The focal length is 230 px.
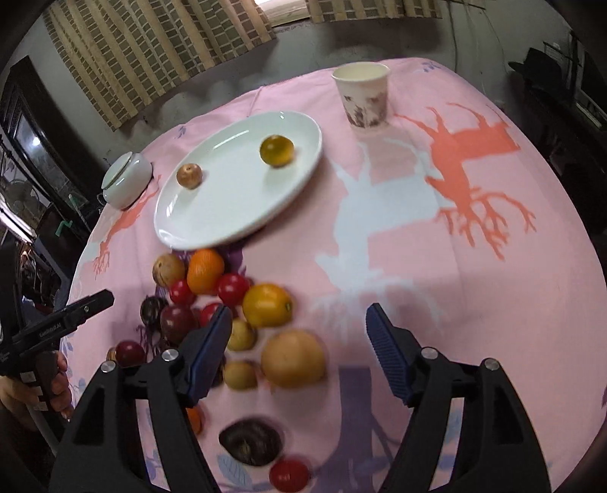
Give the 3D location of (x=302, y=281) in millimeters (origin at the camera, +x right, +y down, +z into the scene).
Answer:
(2, 29, 202)

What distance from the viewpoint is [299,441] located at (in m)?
0.133

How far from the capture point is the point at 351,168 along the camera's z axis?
0.810ft

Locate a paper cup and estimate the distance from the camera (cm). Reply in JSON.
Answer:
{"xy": [363, 95], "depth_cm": 21.7}

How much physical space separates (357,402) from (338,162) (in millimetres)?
244

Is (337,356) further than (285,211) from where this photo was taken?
No

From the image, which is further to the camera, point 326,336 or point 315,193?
point 315,193

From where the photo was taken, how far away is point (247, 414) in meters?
0.155

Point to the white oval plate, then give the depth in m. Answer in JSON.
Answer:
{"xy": [235, 212], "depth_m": 0.266}

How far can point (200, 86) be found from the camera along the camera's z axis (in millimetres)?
778

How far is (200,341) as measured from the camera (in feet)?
0.271

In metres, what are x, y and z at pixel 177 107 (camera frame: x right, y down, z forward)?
(-0.584, -0.666, 0.850)

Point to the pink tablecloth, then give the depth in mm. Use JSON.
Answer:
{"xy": [436, 243], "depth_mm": 170}

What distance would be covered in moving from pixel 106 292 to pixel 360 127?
35.0 centimetres

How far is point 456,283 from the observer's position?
15.0 cm

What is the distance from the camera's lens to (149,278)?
0.271m

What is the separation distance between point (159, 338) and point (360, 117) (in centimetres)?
35.6

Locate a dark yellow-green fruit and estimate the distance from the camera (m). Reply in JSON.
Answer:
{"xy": [277, 151], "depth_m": 0.264}

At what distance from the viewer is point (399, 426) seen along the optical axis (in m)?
0.118

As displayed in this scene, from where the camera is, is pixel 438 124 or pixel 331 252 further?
pixel 438 124

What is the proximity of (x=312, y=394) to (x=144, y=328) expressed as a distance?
0.716 feet

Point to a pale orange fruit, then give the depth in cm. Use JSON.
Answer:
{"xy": [294, 358], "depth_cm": 14.3}

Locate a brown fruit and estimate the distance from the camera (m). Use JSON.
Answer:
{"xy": [189, 175], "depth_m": 0.310}
